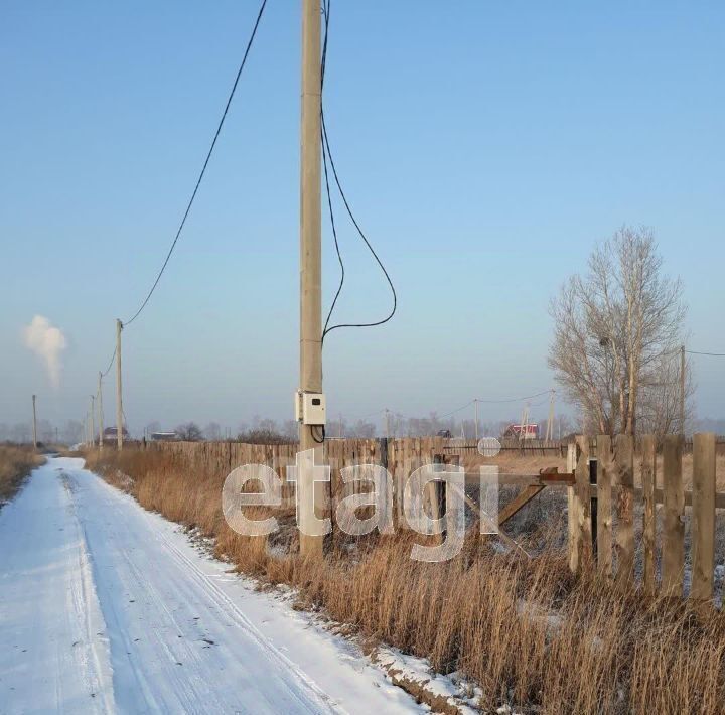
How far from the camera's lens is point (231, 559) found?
834cm

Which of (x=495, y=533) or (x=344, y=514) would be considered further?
(x=344, y=514)

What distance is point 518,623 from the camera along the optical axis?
166 inches

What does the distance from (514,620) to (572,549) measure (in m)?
2.09

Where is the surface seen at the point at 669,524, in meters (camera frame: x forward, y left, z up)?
(4.97, -2.30, -1.25)

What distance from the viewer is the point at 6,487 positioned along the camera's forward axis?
21438 mm

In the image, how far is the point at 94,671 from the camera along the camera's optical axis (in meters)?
4.49

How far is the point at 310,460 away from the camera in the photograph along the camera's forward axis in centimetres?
741

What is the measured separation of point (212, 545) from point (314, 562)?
309cm

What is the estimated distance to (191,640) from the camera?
5.20m

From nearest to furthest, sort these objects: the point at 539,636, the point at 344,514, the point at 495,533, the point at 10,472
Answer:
the point at 539,636, the point at 495,533, the point at 344,514, the point at 10,472

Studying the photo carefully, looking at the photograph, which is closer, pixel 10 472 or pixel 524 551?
pixel 524 551

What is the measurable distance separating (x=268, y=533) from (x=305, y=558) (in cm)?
214

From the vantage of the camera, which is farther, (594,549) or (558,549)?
(558,549)

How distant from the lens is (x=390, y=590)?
5.11 metres

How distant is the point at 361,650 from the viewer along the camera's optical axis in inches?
188

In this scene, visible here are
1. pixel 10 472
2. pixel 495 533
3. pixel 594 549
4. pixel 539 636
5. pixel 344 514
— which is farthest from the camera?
pixel 10 472

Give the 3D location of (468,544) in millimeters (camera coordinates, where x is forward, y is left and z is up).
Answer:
(7348, -1178, -2071)

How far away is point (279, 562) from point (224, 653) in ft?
7.41

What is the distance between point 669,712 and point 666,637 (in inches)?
26.2

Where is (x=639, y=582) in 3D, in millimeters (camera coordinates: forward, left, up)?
(5398, -2260, -1833)

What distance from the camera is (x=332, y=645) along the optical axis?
494 cm

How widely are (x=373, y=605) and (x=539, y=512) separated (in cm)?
637
